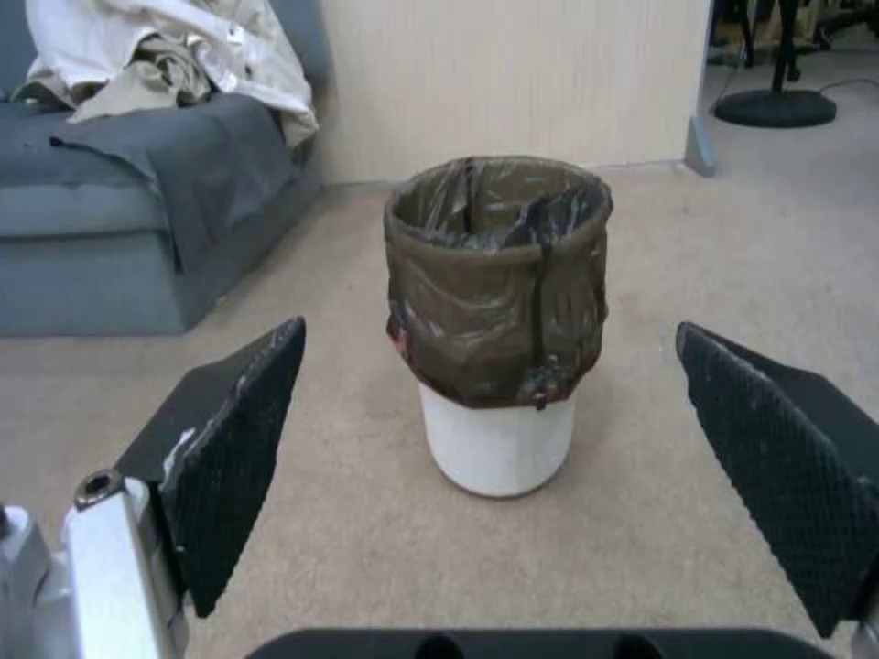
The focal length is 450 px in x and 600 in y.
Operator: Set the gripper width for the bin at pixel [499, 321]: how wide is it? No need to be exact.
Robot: 0.24 metres
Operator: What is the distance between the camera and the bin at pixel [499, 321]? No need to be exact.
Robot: 0.41 metres
